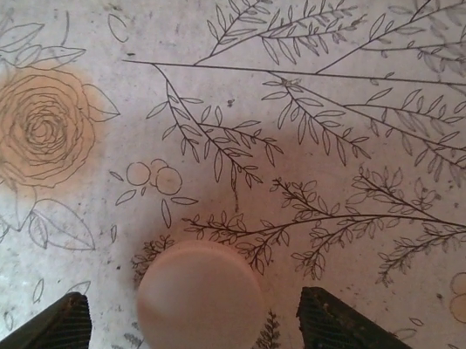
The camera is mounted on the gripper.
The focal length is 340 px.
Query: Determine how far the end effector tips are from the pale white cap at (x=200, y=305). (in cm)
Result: 0.3 cm.
